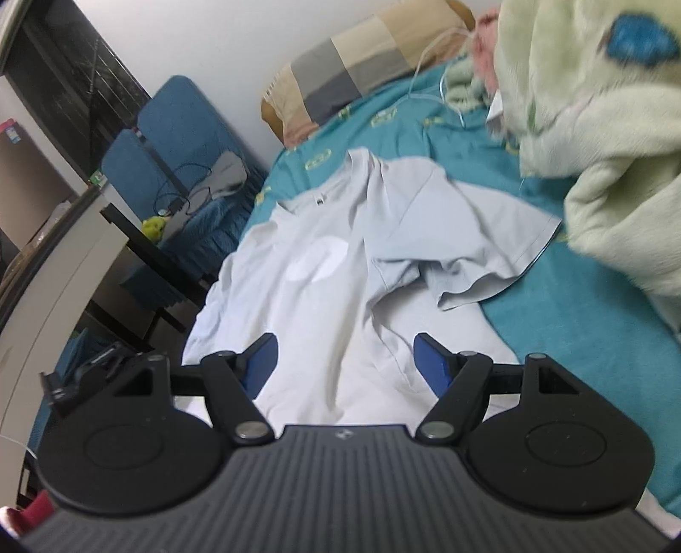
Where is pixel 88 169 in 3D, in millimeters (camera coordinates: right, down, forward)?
(-1622, -593, 1431)

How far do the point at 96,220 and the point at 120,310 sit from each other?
0.961 m

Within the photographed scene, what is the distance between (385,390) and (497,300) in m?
0.125

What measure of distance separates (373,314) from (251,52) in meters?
1.183

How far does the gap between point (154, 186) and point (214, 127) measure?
403mm

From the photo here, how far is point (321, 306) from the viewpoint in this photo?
13.70 inches

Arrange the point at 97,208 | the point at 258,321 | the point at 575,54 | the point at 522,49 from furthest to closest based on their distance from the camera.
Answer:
the point at 97,208 → the point at 258,321 → the point at 522,49 → the point at 575,54

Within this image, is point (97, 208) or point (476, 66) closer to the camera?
point (476, 66)

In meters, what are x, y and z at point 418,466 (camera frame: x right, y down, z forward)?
(0.012, 0.035, 0.046)

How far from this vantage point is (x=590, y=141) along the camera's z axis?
14.1 centimetres

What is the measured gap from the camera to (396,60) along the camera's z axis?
2.536 feet

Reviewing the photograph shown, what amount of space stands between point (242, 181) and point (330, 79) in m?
0.472

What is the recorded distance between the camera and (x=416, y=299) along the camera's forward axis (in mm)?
283

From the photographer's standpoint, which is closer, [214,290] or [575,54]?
[575,54]

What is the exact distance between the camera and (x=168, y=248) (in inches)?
42.73

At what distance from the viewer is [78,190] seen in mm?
1461

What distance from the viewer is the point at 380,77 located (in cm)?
79.1

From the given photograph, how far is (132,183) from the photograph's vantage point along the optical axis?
1260 millimetres

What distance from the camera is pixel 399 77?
0.778 metres

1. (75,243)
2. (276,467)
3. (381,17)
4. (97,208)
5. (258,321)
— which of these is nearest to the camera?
(276,467)

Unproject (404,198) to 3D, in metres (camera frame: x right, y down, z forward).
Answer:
(0.071, -0.081, 0.383)

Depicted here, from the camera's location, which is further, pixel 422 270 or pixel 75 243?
pixel 75 243

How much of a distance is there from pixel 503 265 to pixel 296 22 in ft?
3.791
